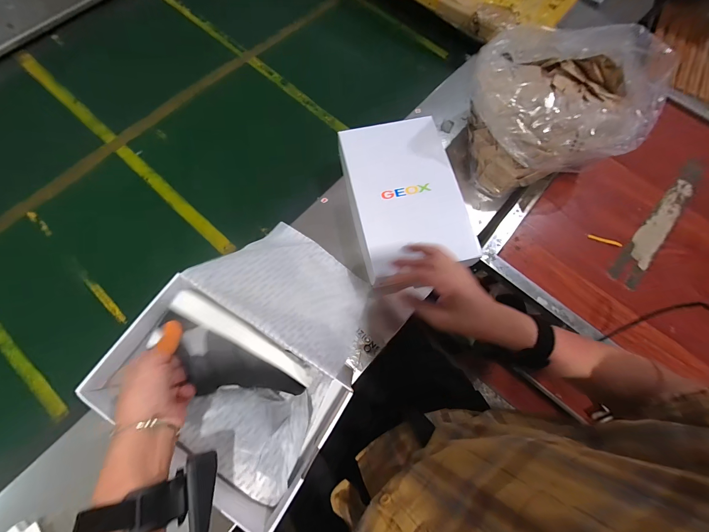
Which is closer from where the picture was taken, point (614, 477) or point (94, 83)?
point (614, 477)

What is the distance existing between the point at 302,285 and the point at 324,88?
613mm

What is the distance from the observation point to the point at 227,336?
37.9cm

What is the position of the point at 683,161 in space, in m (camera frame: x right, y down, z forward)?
(0.605, -0.193, 0.553)

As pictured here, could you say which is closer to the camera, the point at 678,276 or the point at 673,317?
the point at 673,317

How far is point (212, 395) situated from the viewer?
392 mm

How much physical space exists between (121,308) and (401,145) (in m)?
0.569

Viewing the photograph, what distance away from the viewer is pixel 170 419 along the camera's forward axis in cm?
30.4

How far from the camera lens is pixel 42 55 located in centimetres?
67.7

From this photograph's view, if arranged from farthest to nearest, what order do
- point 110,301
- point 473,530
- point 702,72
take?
point 702,72, point 110,301, point 473,530

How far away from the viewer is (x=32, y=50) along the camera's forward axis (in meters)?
0.681

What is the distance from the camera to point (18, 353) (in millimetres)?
493

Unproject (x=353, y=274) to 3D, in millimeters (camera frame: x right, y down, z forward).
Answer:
(-3, 14, 518)

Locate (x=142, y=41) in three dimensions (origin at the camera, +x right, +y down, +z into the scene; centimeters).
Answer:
(-49.4, -52.1, 69.8)

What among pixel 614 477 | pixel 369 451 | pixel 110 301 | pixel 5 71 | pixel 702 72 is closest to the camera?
pixel 614 477

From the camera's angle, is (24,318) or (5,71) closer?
(24,318)

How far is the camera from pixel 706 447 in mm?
202

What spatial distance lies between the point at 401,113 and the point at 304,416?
2.315ft

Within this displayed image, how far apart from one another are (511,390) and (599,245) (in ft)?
2.280

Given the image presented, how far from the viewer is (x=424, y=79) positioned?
739 mm

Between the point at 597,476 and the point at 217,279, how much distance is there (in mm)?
436

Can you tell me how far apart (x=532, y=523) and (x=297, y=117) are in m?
0.942

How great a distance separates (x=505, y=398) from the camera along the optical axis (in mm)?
1104
